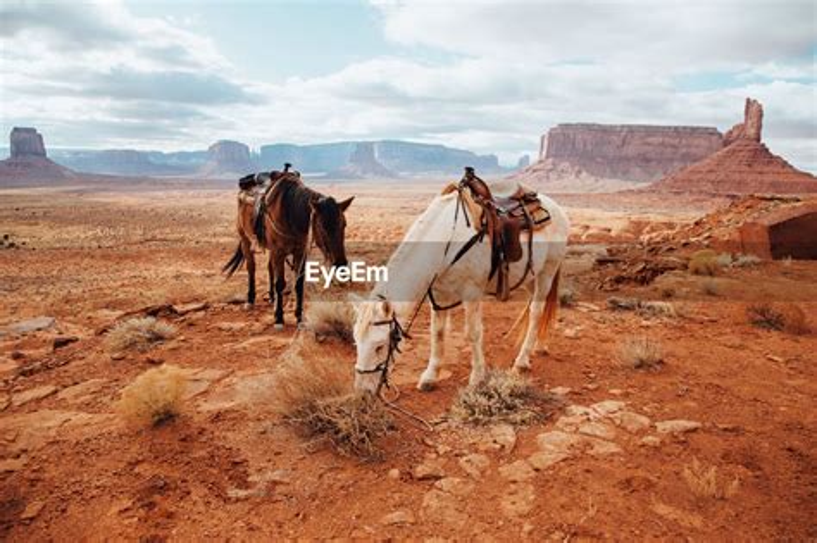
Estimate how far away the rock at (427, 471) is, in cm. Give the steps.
Opposite edges: (410, 472), (444, 469)
Real size: about 25.0 cm
Size in pixels = sqrt((444 - 410)^2 + (472 - 469)^2) = 34 px
Focal length: about 470 px
Distance from the camera = focal length * real size / size in pixels = 470 * 25.0 / 34 = 345.6 cm
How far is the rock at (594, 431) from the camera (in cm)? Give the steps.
Opposite edges: (579, 425), (615, 434)
Real size: about 31.7 cm
Size in pixels = sqrt((615 - 579)^2 + (434 - 425)^2) = 37 px
Distance from the camera = focal length * real size / size in pixels = 470 * 31.7 / 37 = 402.7 cm
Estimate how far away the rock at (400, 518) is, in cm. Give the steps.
Opposite edges: (381, 519), (414, 516)
Real size: about 20.9 cm
Size in pixels = sqrt((414 - 381)^2 + (519 - 516)^2) = 33 px
Distance from the camera = focal length * real size / size in pixels = 470 * 20.9 / 33 = 297.7 cm
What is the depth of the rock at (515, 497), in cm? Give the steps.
Opposite edges: (500, 499), (535, 499)
Real size: about 23.4 cm
Size in pixels = 535 - 500 = 35 px
Distance from the camera = focal length * real size / size in pixels = 470 * 23.4 / 35 = 314.2 cm
